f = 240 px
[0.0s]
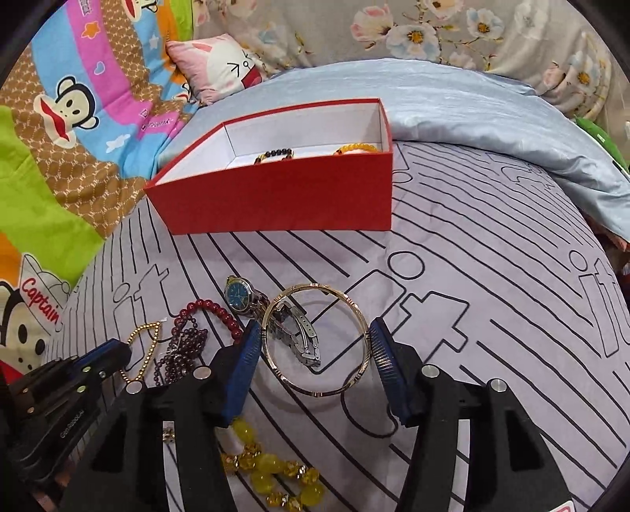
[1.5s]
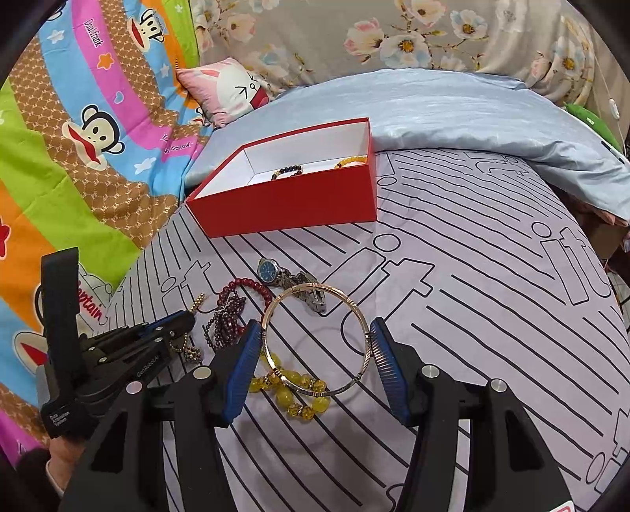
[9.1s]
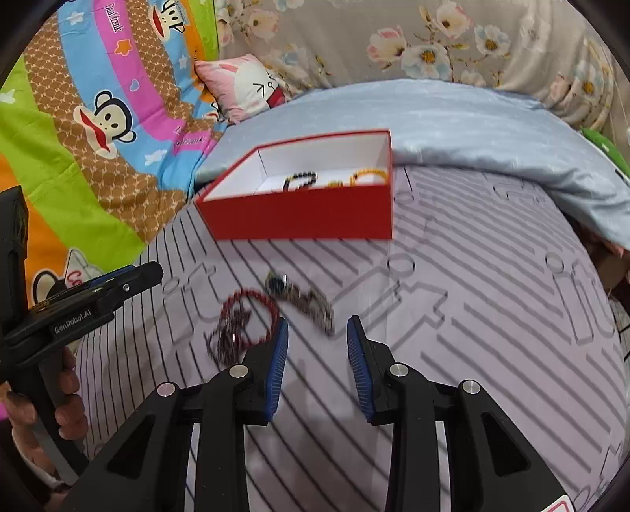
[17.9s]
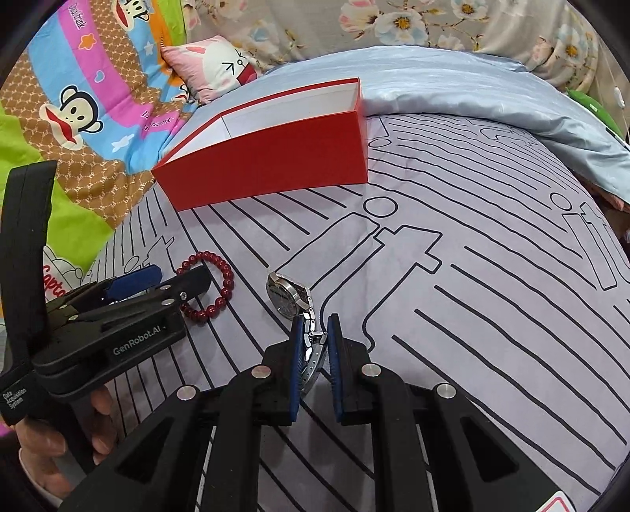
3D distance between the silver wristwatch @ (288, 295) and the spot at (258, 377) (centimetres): 6.2
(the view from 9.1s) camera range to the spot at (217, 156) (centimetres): 51.5
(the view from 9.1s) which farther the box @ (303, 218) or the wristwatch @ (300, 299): box
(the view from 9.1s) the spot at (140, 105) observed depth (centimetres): 43.7
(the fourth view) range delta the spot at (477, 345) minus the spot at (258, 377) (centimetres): 2.9
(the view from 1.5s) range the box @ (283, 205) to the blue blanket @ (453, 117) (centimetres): 37.4
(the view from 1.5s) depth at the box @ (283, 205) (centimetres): 25.7
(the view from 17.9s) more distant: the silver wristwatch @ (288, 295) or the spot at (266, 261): spot at (266, 261)
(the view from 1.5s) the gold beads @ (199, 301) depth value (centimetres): 23.9
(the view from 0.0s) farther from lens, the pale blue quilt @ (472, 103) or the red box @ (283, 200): pale blue quilt
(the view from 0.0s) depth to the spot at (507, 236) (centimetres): 15.8
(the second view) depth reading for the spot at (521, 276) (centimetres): 15.4
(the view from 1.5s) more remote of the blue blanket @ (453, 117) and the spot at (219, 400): blue blanket @ (453, 117)
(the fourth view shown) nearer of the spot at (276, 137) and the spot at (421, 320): spot at (421, 320)
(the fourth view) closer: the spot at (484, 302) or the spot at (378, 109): spot at (484, 302)
